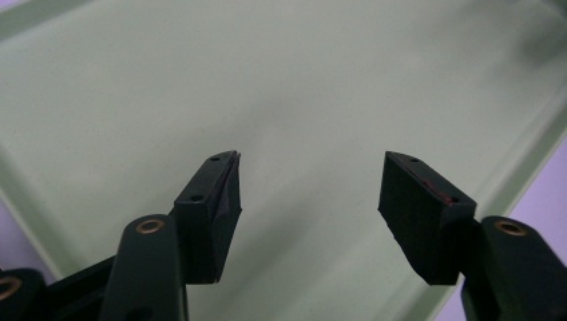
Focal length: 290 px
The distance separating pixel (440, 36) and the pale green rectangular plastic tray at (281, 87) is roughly 171 millimeters.
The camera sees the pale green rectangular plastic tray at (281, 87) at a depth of 221 millimeters.
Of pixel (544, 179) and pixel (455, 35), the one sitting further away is pixel (455, 35).
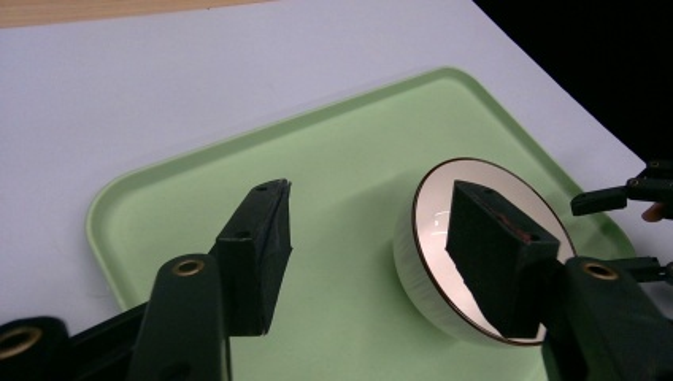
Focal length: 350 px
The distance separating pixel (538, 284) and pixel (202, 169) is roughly 251 millimeters.
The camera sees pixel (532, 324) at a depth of 77 millimeters.
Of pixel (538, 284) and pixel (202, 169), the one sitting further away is pixel (202, 169).
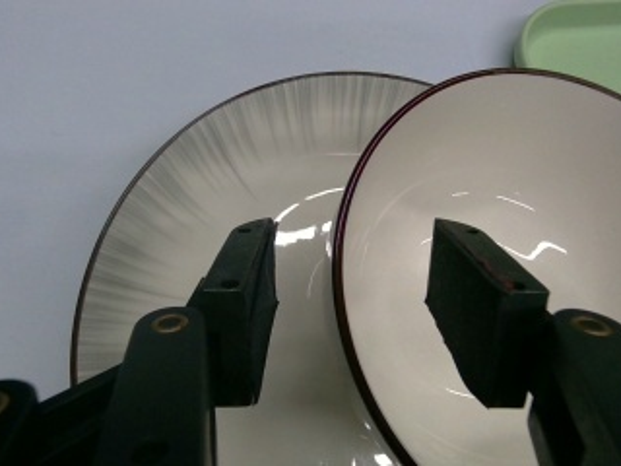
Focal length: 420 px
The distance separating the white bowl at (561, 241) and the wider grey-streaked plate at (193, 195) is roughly 181 millimeters.
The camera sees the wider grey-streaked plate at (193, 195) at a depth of 212 millimeters.
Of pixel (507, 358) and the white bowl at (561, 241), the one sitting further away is the white bowl at (561, 241).
